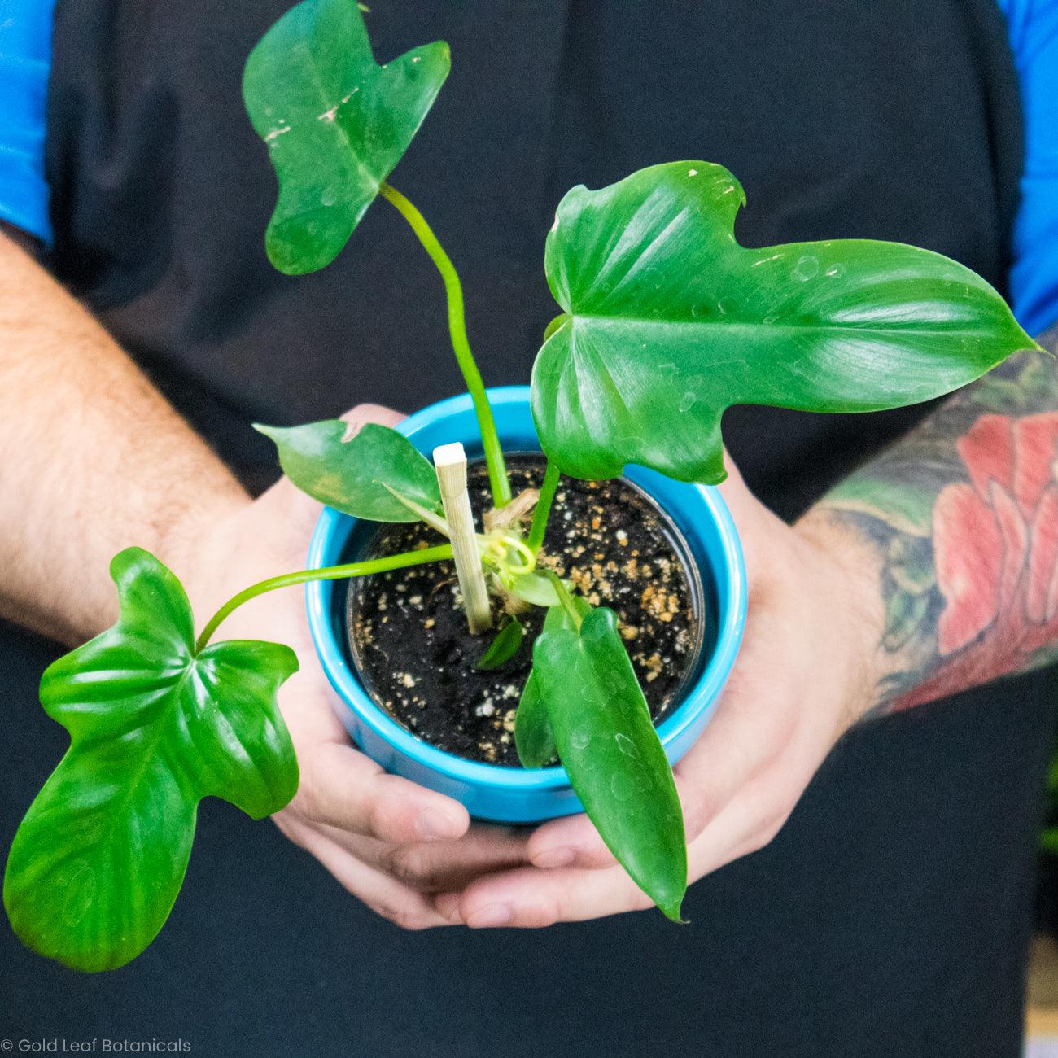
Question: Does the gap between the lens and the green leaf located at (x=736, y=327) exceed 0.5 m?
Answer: no

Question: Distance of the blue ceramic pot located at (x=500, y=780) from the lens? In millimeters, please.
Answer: 426 mm

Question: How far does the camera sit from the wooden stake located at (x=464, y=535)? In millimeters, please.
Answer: 399 mm

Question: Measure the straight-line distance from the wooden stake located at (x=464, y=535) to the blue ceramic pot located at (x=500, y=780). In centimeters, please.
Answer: 7.7 cm

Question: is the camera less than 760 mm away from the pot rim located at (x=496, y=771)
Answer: yes

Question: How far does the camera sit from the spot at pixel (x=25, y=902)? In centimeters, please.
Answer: 38.1 cm

